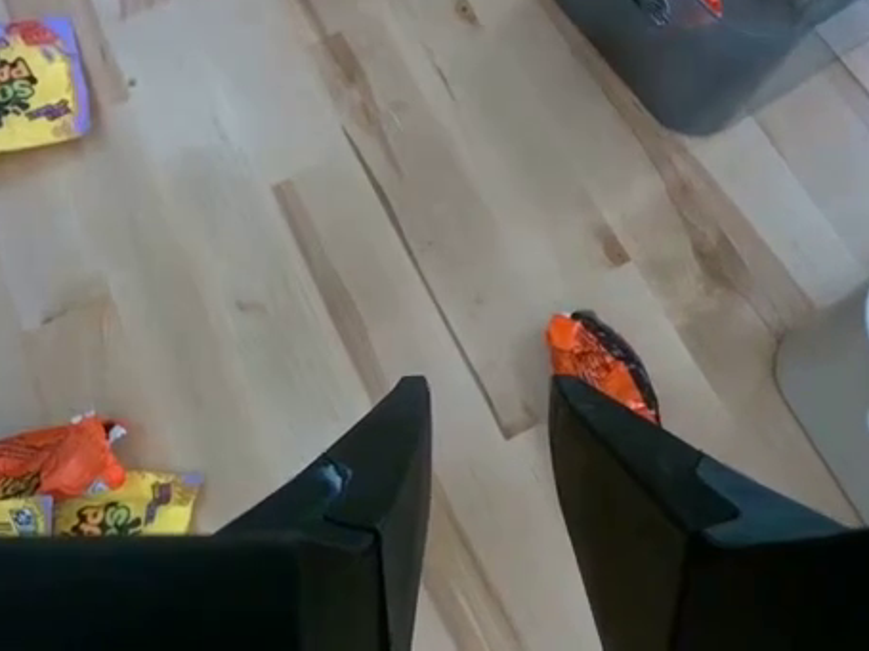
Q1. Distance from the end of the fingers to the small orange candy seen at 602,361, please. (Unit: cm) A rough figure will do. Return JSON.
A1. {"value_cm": 15}

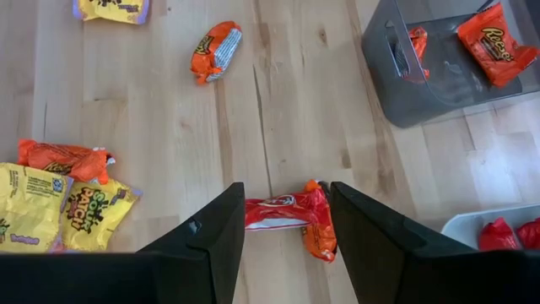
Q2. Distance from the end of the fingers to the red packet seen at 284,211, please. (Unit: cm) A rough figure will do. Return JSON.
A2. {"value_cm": 14}

